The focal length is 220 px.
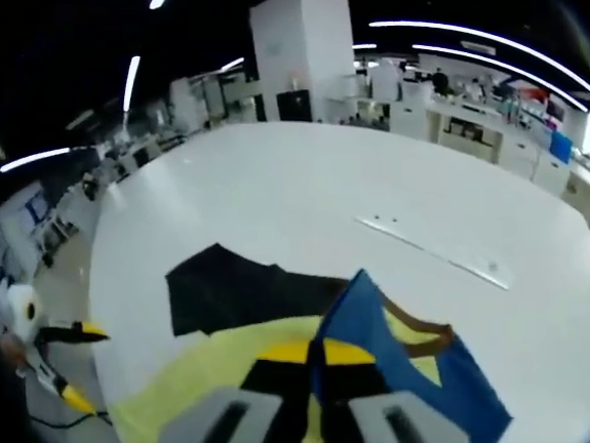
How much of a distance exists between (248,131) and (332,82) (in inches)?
77.70

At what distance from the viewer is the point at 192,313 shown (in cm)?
27.5

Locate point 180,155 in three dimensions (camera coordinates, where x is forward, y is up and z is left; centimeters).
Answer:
(114.1, 41.2, 70.2)

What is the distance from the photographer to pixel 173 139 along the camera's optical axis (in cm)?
456.4

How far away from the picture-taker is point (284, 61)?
7.575 ft

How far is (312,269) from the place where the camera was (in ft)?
1.021

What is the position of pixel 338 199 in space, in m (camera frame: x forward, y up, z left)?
(0.442, 0.046, -0.089)

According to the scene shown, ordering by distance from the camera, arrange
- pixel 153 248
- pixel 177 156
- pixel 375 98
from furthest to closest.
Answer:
1. pixel 375 98
2. pixel 177 156
3. pixel 153 248

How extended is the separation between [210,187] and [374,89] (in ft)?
7.009

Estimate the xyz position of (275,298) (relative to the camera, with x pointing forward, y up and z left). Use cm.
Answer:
(27.6, -10.4, 2.7)

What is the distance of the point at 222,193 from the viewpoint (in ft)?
1.848

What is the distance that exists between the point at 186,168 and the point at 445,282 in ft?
3.250

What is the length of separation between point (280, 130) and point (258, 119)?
259.7 centimetres

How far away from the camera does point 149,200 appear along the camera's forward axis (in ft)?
2.243

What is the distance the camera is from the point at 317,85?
2300 millimetres

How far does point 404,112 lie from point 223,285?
2230mm

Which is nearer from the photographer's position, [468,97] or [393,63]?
[393,63]

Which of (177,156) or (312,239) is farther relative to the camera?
(177,156)

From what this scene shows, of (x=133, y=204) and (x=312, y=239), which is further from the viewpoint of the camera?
(x=133, y=204)

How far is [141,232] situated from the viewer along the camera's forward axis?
0.510 m

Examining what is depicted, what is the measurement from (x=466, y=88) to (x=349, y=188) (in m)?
5.434

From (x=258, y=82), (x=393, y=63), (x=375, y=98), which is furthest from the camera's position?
(x=258, y=82)

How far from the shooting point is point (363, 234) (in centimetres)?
35.2
